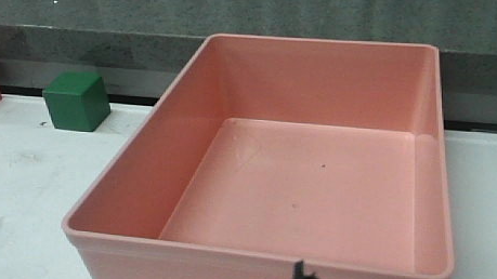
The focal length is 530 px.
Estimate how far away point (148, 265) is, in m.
0.336
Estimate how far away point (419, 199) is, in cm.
46.7
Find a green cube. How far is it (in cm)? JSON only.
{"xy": [78, 105], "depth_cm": 59.6}
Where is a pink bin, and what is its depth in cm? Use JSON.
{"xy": [287, 150], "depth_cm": 57.2}
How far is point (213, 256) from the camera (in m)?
0.318
